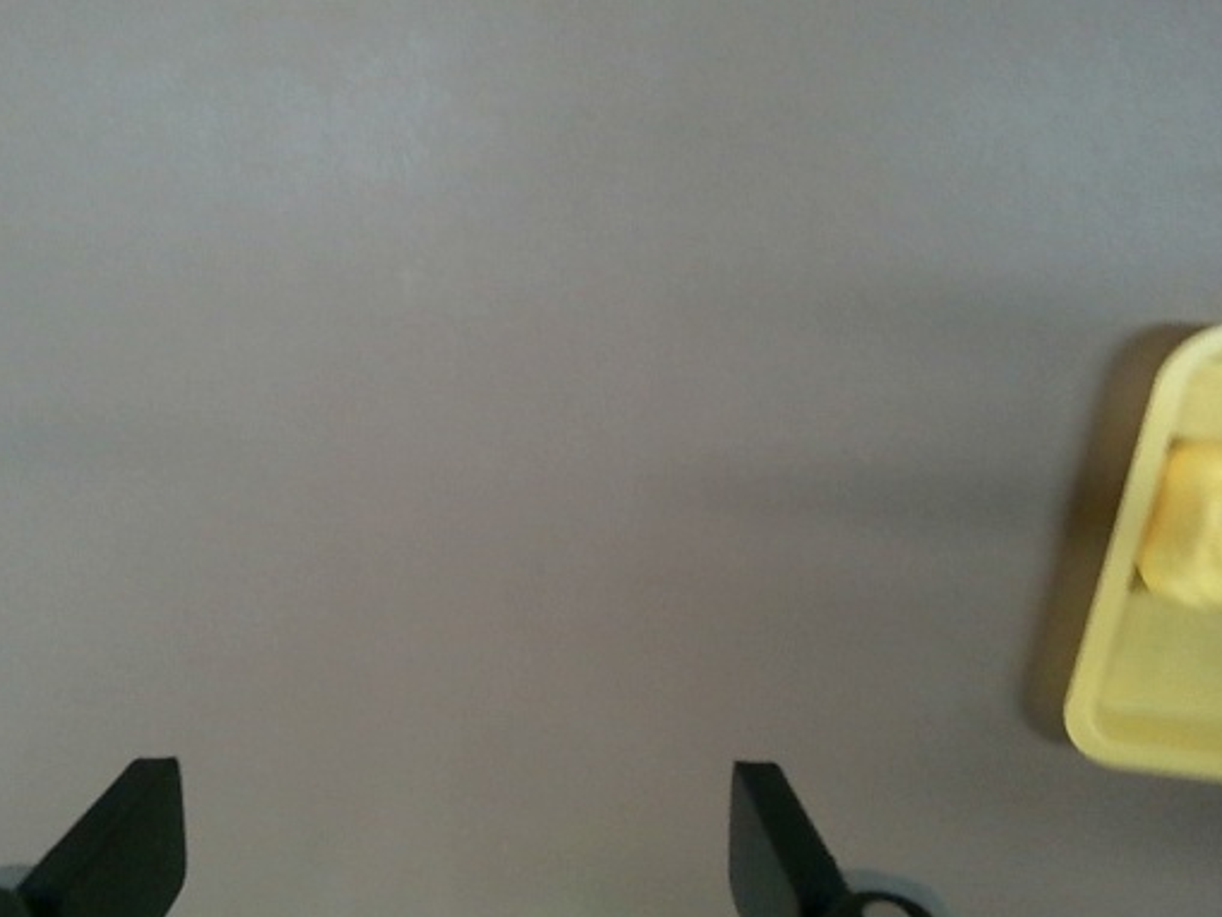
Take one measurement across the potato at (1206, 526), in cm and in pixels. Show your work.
Physical size ≈ 8.7 cm
Opposite edges: (1206, 442), (1206, 608)
Apparent size = 608 − 442 = 166 px
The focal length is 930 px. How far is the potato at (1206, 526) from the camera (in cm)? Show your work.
Depth = focal length × physical size ÷ apparent size = 930 × 8.7 ÷ 166 = 48.7 cm
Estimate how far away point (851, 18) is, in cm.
47.0
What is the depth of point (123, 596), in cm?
62.4
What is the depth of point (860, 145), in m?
0.49
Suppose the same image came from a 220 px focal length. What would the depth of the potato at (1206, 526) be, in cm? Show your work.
Depth = focal length × physical size ÷ apparent size = 220 × 8.7 ÷ 166 = 11.5 cm
